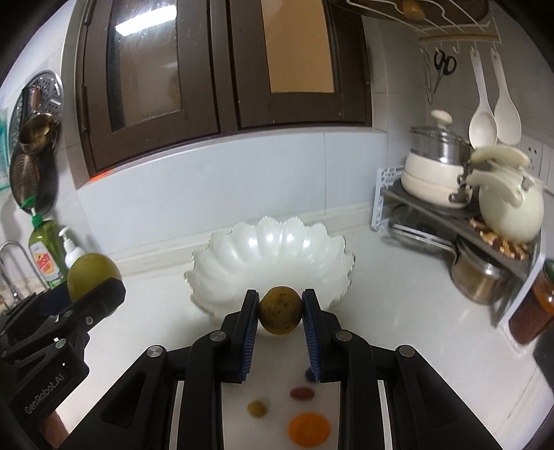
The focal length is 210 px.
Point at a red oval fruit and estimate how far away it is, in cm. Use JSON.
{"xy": [302, 393], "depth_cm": 20.7}
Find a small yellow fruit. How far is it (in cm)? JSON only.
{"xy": [256, 407], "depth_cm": 18.9}
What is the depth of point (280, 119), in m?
0.441
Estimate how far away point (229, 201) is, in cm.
44.5
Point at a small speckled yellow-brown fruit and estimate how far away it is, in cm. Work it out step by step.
Location: (280, 310)
Edges: (263, 297), (298, 324)
Span in pixels = √((298 − 263)² + (324 − 297)²) = 44 px
Physical span ≈ 2.3 cm
Depth = focal length × physical span / span in pixels = 210 × 2.3 / 44 = 11.0 cm
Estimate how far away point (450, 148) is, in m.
0.274
